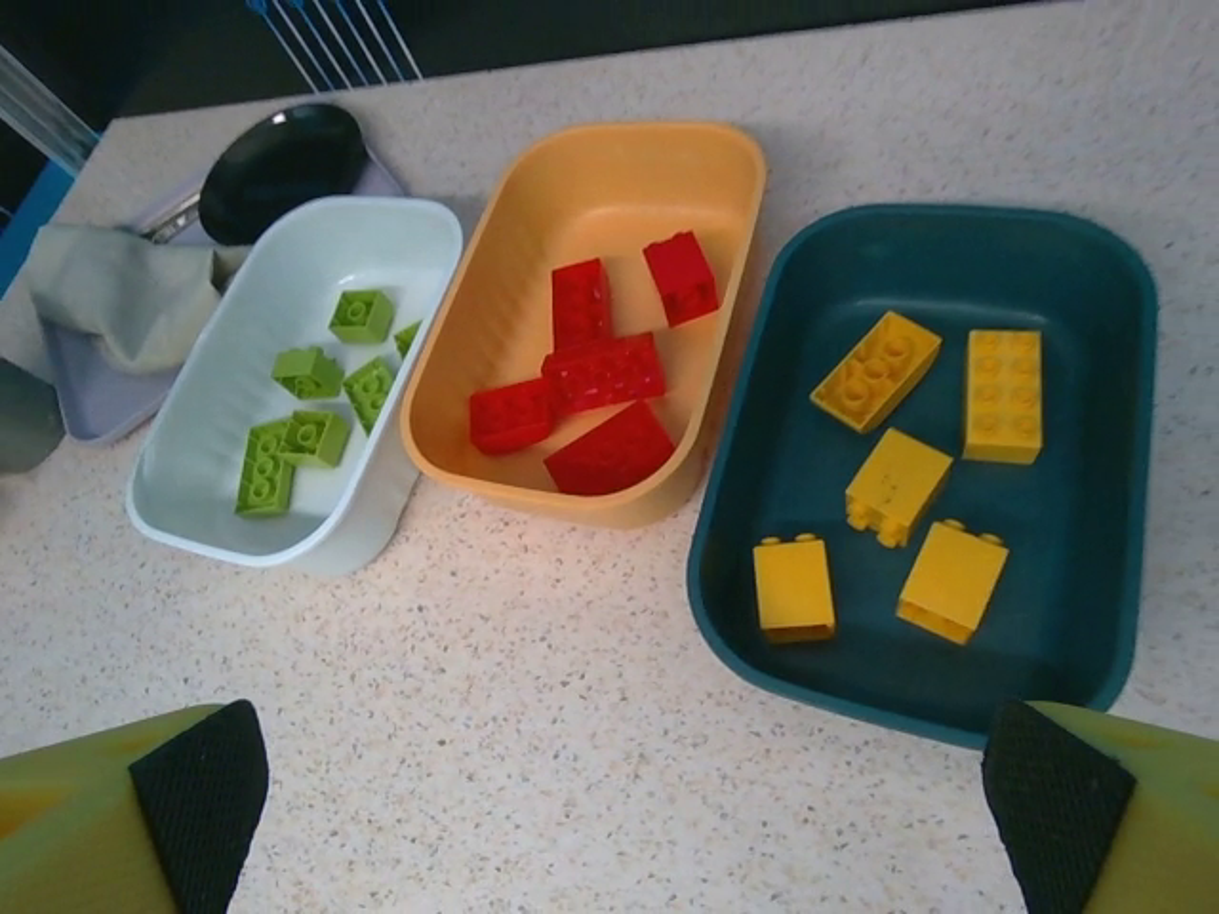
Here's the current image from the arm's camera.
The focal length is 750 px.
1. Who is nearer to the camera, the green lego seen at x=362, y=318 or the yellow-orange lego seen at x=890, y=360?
Going with the yellow-orange lego.
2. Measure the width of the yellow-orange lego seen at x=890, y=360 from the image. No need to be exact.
It's about 36 millimeters across.
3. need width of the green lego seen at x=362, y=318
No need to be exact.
I'd put it at 39 millimeters.
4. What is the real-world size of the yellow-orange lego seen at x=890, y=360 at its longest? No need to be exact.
I'd say 62 millimeters.
